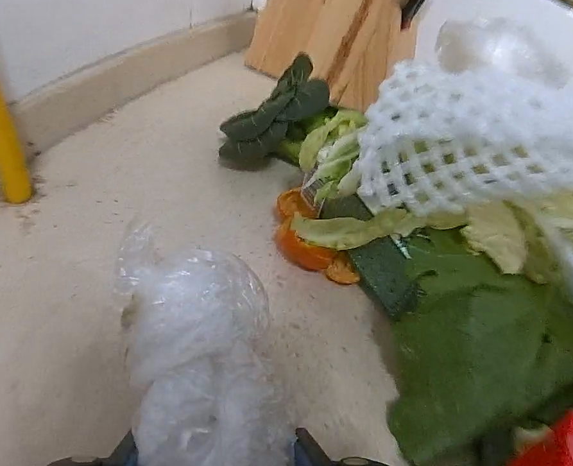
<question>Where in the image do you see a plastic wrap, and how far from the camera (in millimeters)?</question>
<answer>(203, 343), 144 mm</answer>
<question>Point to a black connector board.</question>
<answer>I'd need a view that shows the black connector board, and this one doesn't.</answer>
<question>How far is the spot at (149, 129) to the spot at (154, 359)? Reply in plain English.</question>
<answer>A straight line from the spot at (149, 129) to the spot at (154, 359) would be 249 mm long.</answer>
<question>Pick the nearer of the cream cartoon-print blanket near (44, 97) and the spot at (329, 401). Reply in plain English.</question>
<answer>The camera can't see the cream cartoon-print blanket from here.</answer>
